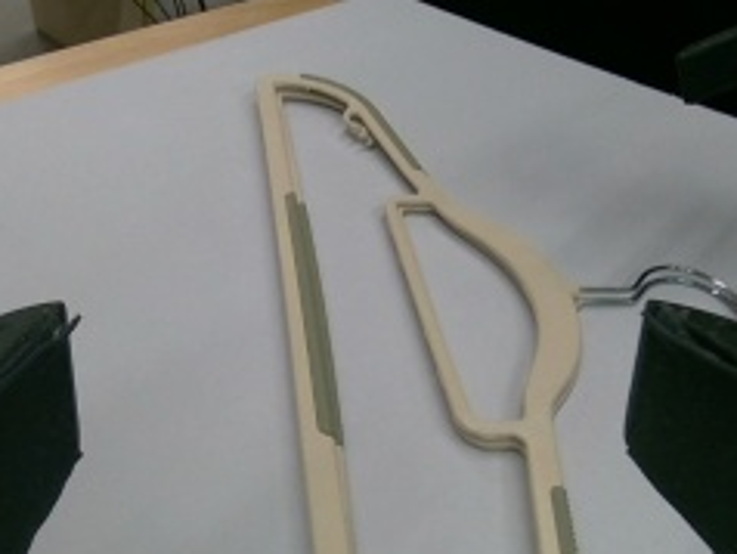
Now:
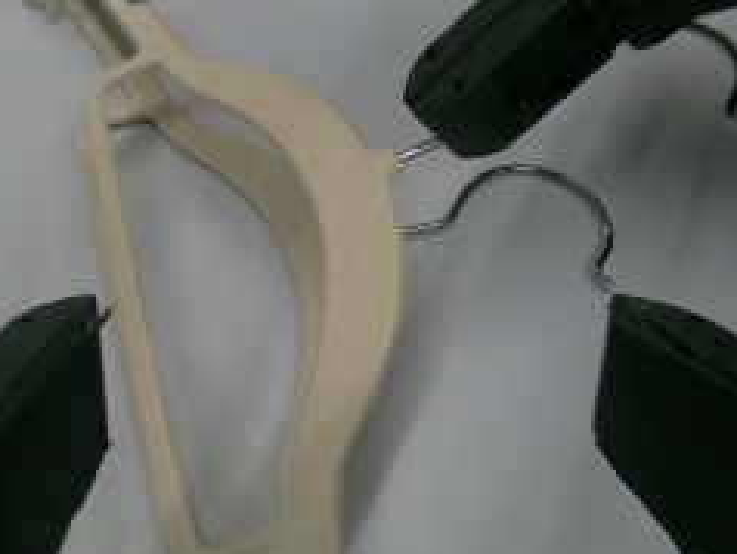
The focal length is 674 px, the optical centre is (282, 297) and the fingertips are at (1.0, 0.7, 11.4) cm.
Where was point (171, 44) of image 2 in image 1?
[439, 195]
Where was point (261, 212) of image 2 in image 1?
[510, 273]
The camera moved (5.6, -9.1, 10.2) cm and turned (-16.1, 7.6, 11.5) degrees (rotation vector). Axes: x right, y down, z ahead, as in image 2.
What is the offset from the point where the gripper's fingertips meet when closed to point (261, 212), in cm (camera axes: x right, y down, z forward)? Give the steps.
Match in image 1: (510, 273)
Lens distortion: small
With the camera's turn undone = (510, 273) rotated by (16.1, -7.6, -11.5) degrees = (396, 43)
Parallax in y = 43 - 212 = -169 px
Pixels from centre = 43 - 297 = -254 px
Depth = (focal length · move down - pixels from centre · move ahead) / parallax = (674 · (-9.1) - (-254) · 10.2) / (-169) = (-6133.4 - (-2590.8)) / (-169) = -3542.6 / (-169) = 21.0 cm
Right of the camera = (x - centre x) · depth / focal length = (261 - 282) · 21.0 / 674 = -0.7 cm
Down from the camera = (y - centre y) · depth / focal length = (212 - 297) · 21.0 / 674 = -2.6 cm
From the fingertips = (right, down, depth) - fingertips = (-0.7, -2.6, 21.0) - (1.0, 0.7, 11.4) = (-1.7, -3.3, 9.6) cm
Between the fingers? no
